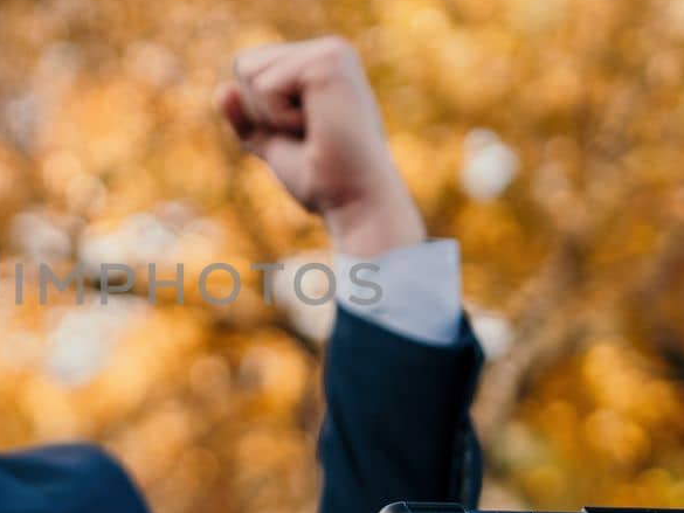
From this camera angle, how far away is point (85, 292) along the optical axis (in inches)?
242

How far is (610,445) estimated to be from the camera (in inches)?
270

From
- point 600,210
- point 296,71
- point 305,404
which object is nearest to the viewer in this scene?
point 296,71

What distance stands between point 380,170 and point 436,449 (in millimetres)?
395

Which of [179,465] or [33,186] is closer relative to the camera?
[33,186]

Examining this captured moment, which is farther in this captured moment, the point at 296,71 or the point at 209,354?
the point at 209,354

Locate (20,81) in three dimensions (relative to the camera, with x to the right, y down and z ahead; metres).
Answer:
(-1.47, -0.81, 6.58)

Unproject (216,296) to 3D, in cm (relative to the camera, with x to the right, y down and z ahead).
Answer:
(-52, 16, 605)

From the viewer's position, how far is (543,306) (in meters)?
6.48

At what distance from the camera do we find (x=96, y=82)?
263 inches

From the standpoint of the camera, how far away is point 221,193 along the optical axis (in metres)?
6.47

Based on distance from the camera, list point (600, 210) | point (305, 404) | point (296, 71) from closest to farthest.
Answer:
1. point (296, 71)
2. point (600, 210)
3. point (305, 404)

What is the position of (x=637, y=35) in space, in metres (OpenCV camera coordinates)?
(1.17, -0.89, 6.18)

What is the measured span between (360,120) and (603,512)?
3.59ft

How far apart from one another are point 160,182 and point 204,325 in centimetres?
91

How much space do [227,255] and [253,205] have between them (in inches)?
11.4

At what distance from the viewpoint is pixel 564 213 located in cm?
642

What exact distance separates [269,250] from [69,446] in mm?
4194

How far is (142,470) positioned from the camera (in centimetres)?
758

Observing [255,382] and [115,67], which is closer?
[115,67]

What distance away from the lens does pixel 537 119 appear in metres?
6.28

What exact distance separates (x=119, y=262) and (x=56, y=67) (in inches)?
37.7

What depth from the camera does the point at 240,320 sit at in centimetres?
701
